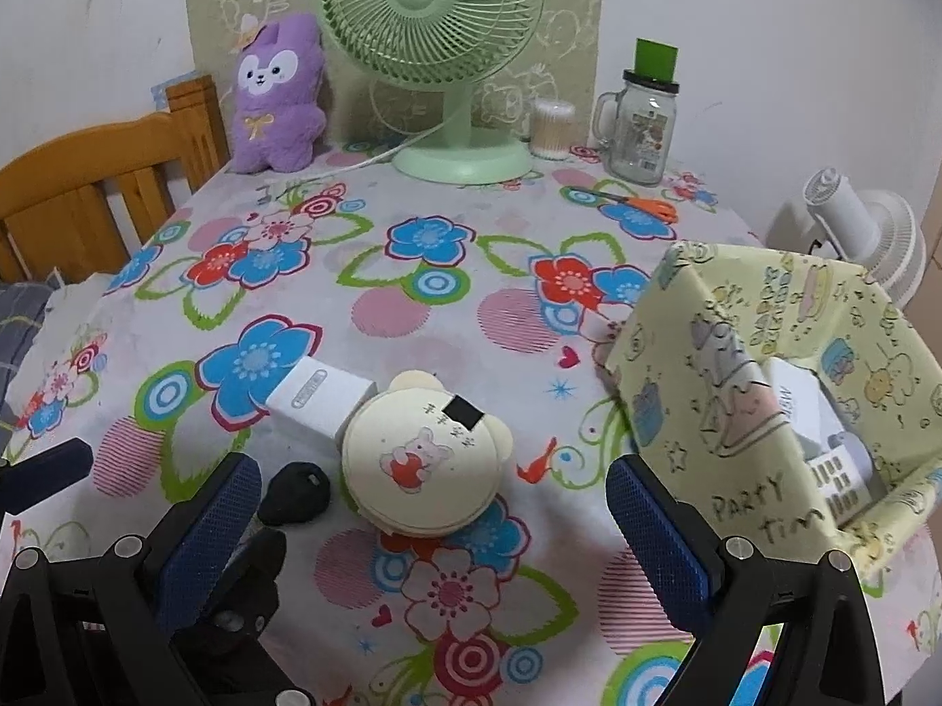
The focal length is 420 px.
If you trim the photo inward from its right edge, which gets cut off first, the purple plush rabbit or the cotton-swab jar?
The cotton-swab jar.
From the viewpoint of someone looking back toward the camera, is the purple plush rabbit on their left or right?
Right.
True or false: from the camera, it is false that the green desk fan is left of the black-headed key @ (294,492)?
True.
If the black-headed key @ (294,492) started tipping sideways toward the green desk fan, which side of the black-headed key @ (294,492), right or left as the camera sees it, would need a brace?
Right.
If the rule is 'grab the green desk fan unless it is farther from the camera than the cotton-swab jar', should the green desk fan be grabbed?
Yes.
